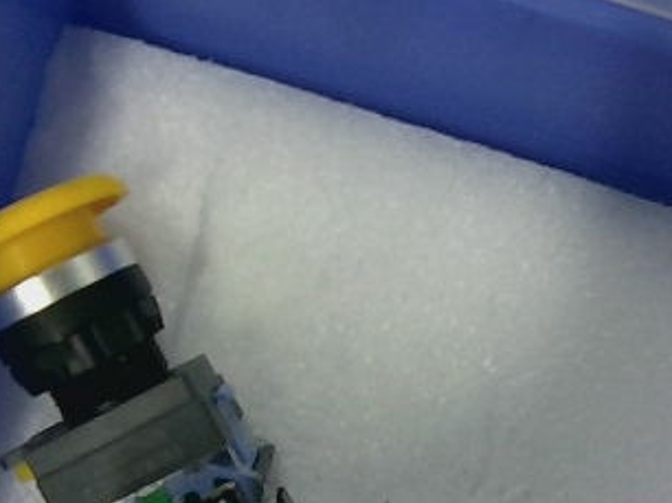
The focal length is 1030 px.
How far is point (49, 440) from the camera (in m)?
0.192
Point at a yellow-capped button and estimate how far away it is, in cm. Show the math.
Pixel: (49, 227)
Edge pixels: (10, 204), (43, 269)
Apparent size = √((43 - 10)² + (269 - 204)²) = 73 px
Physical size ≈ 1.3 cm
Distance = focal length · physical size / apparent size = 1030 · 1.3 / 73 = 18.3 cm
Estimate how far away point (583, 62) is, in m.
0.187
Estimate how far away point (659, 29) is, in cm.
17.4
